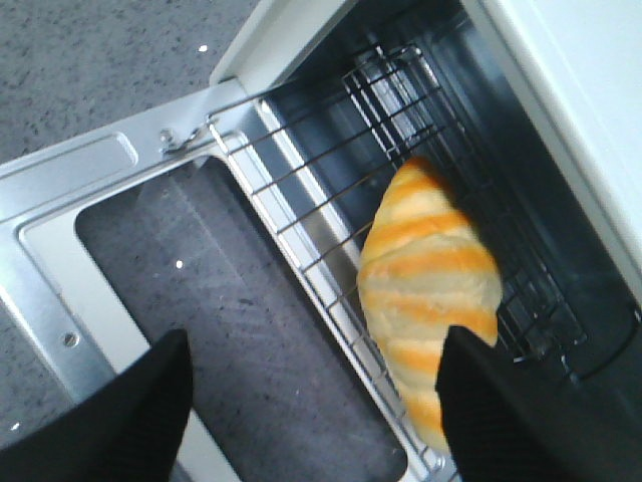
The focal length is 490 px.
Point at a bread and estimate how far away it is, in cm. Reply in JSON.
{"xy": [428, 276], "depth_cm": 22.8}
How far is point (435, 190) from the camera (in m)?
0.259
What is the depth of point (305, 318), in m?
0.321
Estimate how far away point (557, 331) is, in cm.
39.0
